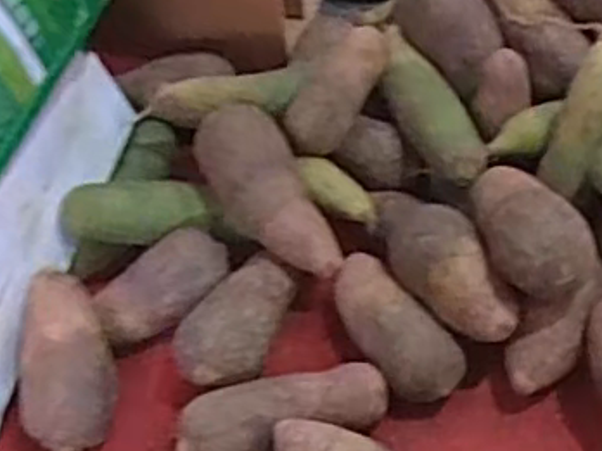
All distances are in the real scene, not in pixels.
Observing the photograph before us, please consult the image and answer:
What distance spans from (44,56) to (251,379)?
313 mm

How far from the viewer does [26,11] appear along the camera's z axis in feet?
2.58

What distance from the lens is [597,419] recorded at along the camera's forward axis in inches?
31.98

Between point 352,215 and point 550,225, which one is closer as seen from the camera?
point 550,225

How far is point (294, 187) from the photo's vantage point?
856 millimetres

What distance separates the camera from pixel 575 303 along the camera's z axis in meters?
0.76

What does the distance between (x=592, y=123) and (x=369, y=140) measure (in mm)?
212

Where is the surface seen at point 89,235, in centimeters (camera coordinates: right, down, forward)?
(-19.1, 1.0, 90.4)

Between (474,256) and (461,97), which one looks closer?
(474,256)

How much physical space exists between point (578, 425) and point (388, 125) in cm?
32.3

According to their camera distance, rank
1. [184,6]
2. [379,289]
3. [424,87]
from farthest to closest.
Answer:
[184,6]
[424,87]
[379,289]

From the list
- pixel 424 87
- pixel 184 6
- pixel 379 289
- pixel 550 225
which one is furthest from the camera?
pixel 184 6

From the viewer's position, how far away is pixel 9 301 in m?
0.83

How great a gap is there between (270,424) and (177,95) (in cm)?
33.8

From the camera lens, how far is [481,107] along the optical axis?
2.913 ft

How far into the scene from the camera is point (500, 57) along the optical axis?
88.6 centimetres

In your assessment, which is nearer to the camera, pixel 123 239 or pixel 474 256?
pixel 474 256

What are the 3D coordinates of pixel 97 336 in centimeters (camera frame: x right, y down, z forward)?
(-16.8, 9.2, 82.2)

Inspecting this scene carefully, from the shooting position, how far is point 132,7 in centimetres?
102.6

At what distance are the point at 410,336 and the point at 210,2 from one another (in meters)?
0.42

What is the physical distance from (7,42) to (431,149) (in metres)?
0.35

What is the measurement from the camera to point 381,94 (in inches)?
36.20

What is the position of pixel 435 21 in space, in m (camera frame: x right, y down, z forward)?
(0.128, -0.194, 0.936)
